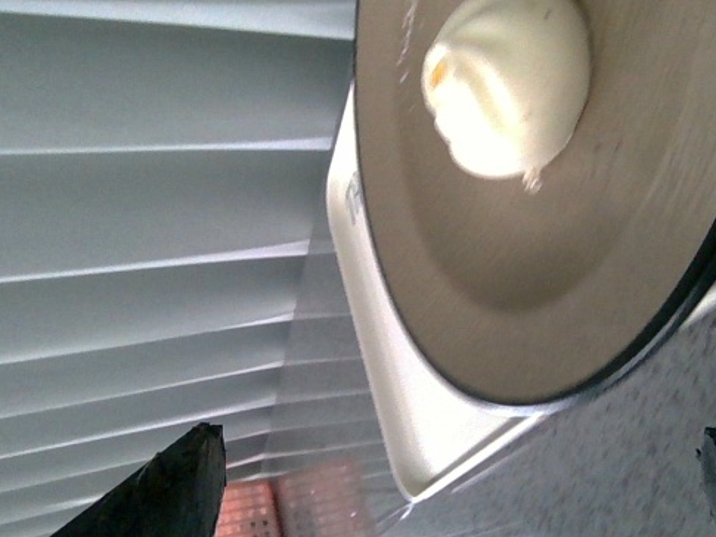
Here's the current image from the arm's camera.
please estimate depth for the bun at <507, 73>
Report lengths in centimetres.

15.8

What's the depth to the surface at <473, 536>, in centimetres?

31.5

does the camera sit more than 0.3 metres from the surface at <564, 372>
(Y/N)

N

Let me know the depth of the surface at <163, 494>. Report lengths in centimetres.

7.9

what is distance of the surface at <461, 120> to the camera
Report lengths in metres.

0.172

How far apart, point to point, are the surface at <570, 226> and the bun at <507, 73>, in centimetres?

4.6

